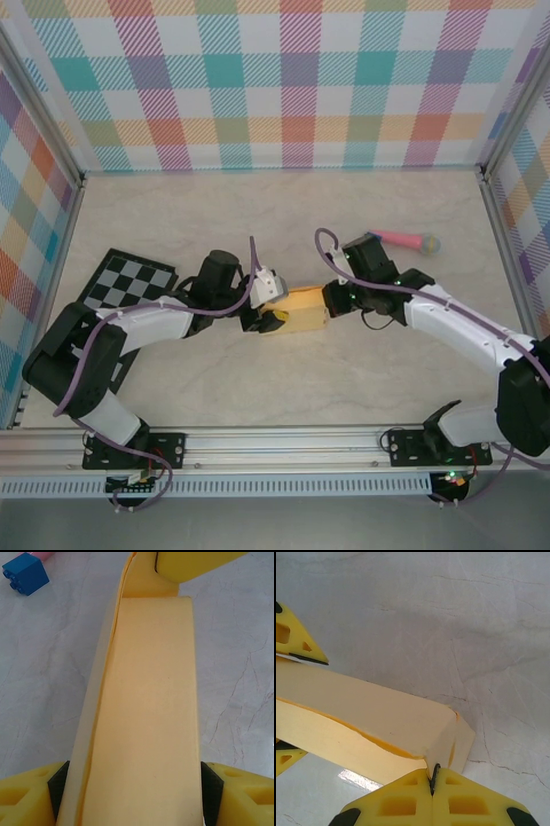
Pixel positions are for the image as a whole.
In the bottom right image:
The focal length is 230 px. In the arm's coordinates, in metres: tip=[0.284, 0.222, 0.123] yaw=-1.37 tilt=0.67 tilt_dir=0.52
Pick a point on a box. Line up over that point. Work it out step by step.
Box: at (360, 713)
Going straight down, the gripper lands at: (461, 759)
Offset right in the image: about -0.029 m
Offset up in the image: about 0.028 m
Image right, in the arm's axes = (cos(yaw), sin(yaw)) = (cos(-1.37), sin(-1.37)) = (0.199, -0.980)
Image up, in the arm's axes = (-sin(yaw), cos(yaw)) = (0.980, 0.199)
Move = offset right * image right + offset up * image up = -0.029 * (0.199, -0.980) + 0.028 * (0.980, 0.199) = (0.022, 0.034) m
Goal = tip + move = (0.284, 0.222) + (0.022, 0.034) = (0.306, 0.256) m
Length of the move = sqrt(0.022^2 + 0.034^2) = 0.040 m
Already lined up (within 0.02 m)? 0.040 >= 0.02, so no
